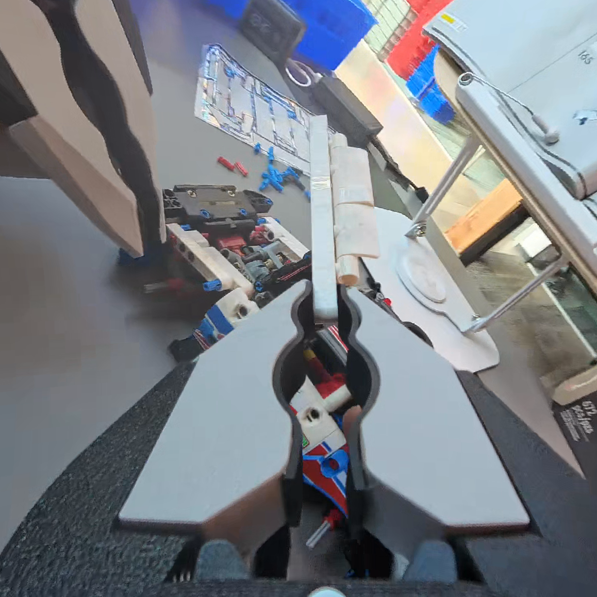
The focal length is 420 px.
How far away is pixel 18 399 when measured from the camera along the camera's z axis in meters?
0.18

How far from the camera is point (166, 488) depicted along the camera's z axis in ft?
0.22

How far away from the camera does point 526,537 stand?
5.7 cm

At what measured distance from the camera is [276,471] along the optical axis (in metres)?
0.07

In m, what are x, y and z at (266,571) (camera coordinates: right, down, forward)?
(-0.014, 0.128, 0.185)

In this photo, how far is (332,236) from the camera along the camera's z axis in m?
0.15

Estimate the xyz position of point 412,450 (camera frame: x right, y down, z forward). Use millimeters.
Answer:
(21, 28, 72)

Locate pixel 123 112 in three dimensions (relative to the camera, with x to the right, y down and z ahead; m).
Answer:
(-0.071, -0.075, 0.184)

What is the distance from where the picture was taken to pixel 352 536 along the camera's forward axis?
7.74 inches

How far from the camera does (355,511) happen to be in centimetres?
7.5

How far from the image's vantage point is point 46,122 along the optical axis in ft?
0.51

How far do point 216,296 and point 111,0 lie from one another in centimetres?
15.0

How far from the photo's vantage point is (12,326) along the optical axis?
196mm
